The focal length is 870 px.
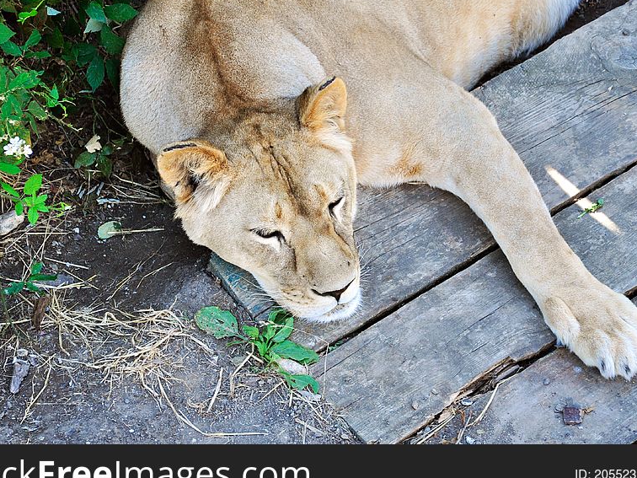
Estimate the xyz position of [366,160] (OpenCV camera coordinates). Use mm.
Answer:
(179, -290, 3204)

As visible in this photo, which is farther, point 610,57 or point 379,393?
point 610,57

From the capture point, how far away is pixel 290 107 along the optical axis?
2.86m

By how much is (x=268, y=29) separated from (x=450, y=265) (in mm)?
1079

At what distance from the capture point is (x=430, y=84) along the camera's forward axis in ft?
10.8

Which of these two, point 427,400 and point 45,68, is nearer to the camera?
point 427,400

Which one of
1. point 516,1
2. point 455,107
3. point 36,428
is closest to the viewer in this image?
point 36,428

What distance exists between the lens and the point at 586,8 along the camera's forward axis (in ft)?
14.1

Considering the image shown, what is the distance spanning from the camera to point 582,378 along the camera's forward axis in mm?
2879

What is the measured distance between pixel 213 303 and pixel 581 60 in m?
1.86

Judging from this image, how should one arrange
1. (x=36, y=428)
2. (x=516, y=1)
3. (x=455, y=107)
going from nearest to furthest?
(x=36, y=428), (x=455, y=107), (x=516, y=1)

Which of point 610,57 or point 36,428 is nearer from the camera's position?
point 36,428

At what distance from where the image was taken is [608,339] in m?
2.85

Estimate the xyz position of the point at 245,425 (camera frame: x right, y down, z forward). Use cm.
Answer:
(-23, 60, 279)

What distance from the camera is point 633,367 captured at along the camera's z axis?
2.83 m

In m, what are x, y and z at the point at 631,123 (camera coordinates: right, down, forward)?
(1.25, -0.46, 3.48)

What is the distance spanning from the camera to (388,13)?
139 inches

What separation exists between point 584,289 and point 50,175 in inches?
82.4

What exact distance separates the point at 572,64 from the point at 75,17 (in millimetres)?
2101

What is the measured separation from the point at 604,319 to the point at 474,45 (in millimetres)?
1549

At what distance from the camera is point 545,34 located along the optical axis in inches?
163

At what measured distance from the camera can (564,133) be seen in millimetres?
3477

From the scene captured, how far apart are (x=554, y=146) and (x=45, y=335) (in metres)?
2.06
